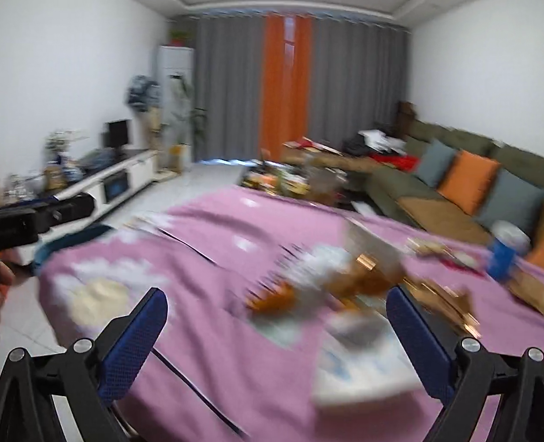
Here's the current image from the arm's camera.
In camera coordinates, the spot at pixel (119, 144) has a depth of 247.8 centimeters.
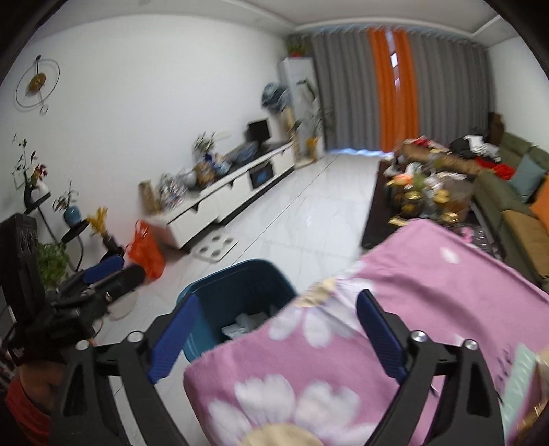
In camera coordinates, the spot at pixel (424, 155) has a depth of 157.0 centimeters.
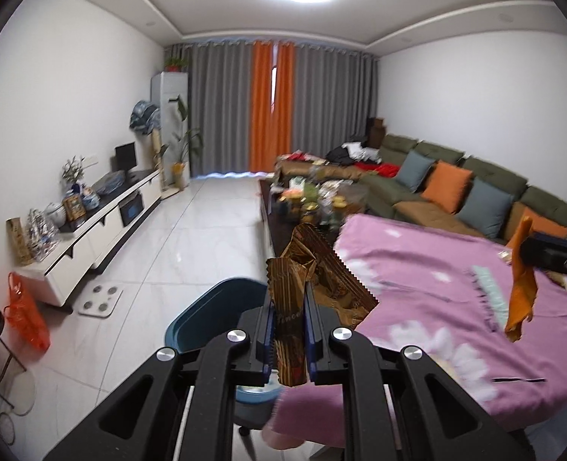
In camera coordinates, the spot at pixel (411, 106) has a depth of 247.2 centimeters.
